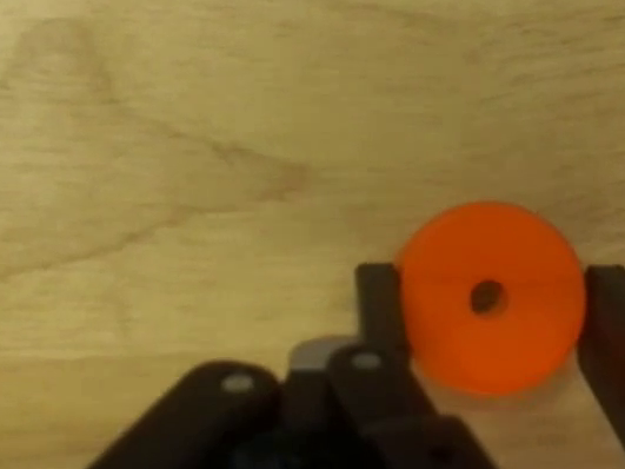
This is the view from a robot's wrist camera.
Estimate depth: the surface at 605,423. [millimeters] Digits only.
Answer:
185
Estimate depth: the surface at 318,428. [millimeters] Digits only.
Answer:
119
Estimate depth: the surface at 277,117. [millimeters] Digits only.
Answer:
181
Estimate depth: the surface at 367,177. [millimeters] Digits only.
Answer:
182
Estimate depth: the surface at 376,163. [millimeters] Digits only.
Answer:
182
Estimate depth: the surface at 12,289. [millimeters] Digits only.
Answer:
178
